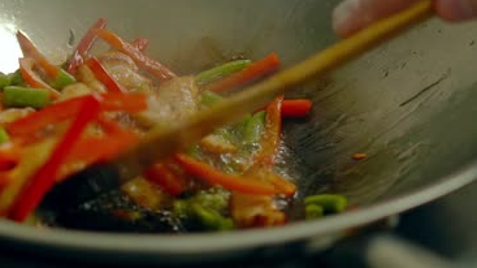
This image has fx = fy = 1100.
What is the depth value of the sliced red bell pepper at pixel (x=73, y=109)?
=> roughly 21.6 inches
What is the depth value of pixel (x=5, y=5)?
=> roughly 28.0 inches
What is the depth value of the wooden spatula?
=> roughly 19.6 inches
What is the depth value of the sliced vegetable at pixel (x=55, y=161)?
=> roughly 20.5 inches
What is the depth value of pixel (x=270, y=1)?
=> roughly 29.0 inches
